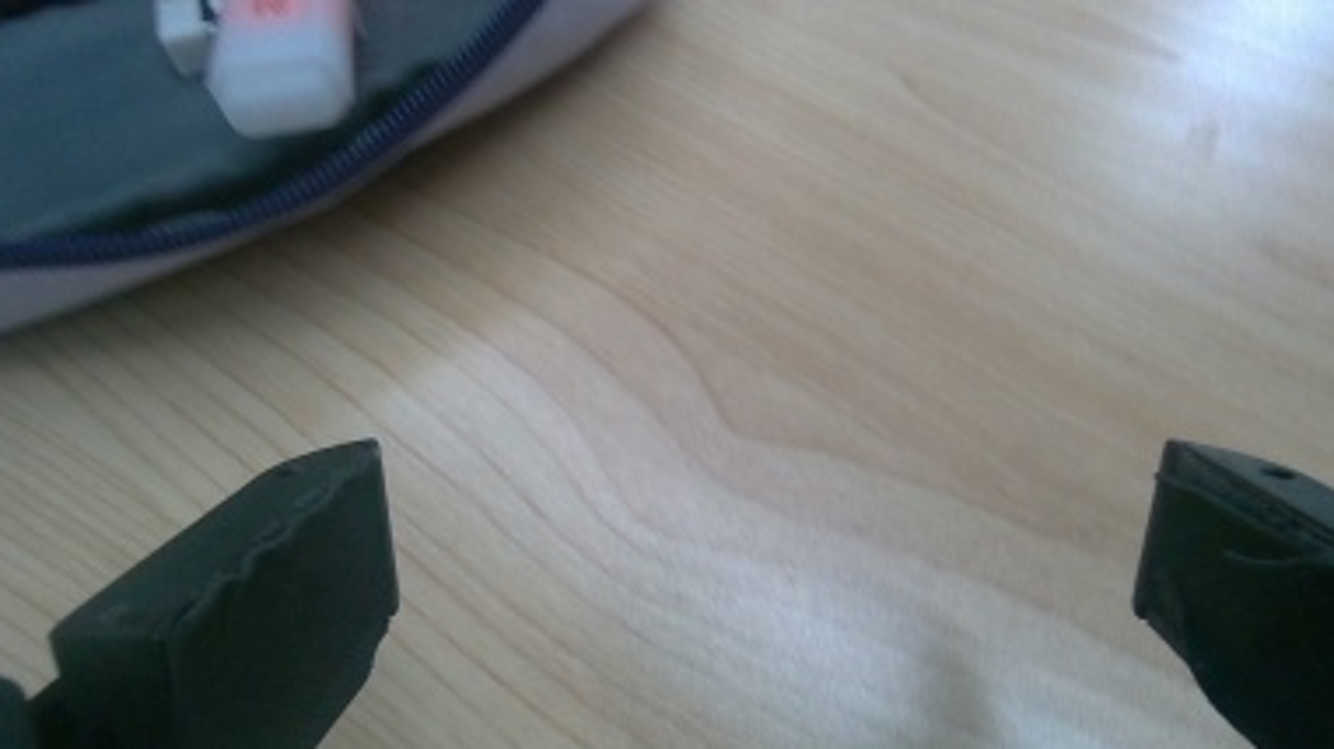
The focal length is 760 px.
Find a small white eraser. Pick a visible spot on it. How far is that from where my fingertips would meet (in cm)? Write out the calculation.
Where the fingertips would meet: pixel (755, 463), depth ≈ 11.2 cm
Small white eraser: pixel (281, 82), depth ≈ 14.2 cm
Forward = object depth - fingertip depth = 14.2 - 11.2 = 3.0 cm
Right of the fingertips ≈ -8.6 cm
Down from the fingertips ≈ -7.0 cm
Straight-line distance = √(forward² + right² + down²) = √(3.0² + (-8.6)² + (-7.0)²) = 11.5 cm
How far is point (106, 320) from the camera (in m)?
0.154
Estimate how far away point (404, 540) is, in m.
0.133
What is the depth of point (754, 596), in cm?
13.0
